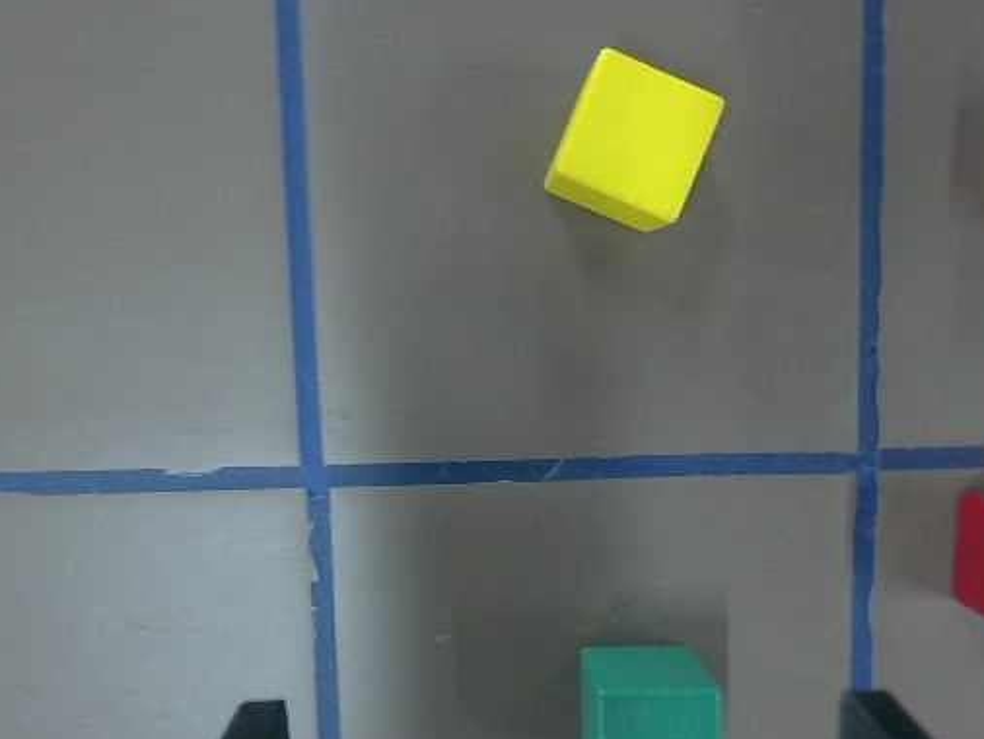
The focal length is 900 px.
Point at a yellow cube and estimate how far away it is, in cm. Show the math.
Pixel: (631, 150)
Endpoints: (572, 117), (699, 170)
Size in the image = √((699 − 572)² + (170 − 117)²) = 138 px
True size ≈ 5.1 cm
Distance from the camera = focal length × true size / size in the image = 900 × 5.1 / 138 = 33.3 cm
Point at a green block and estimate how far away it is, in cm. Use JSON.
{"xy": [652, 704], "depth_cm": 34.9}
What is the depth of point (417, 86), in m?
0.37
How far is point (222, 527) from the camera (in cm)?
38.6
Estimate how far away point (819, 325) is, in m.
0.39
